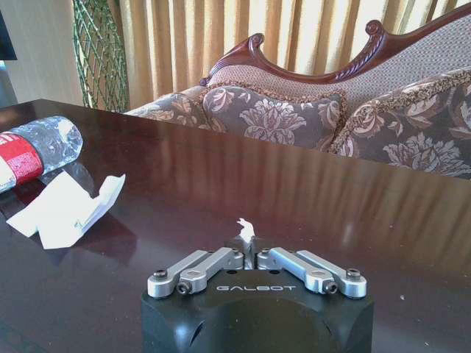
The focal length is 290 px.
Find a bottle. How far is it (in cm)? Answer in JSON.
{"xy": [37, 147], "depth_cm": 32.4}
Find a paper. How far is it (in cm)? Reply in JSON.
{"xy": [64, 211], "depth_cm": 25.7}
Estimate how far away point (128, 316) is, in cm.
19.2
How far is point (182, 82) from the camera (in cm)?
240.2
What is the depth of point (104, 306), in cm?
19.8
